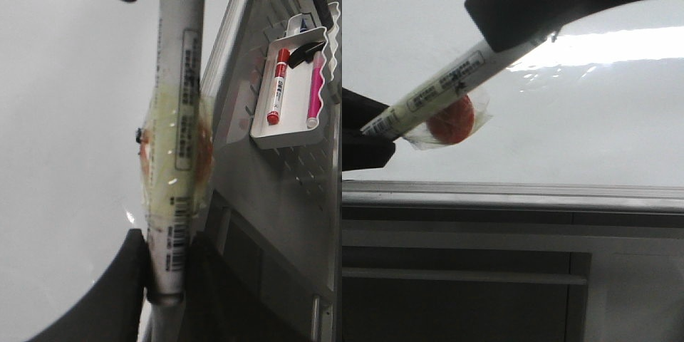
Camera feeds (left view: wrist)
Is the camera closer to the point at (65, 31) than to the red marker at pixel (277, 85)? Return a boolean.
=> True
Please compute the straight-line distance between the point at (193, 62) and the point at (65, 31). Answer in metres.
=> 0.244 metres.
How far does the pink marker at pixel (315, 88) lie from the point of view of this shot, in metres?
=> 0.454 metres.
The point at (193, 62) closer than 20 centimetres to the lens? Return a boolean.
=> True
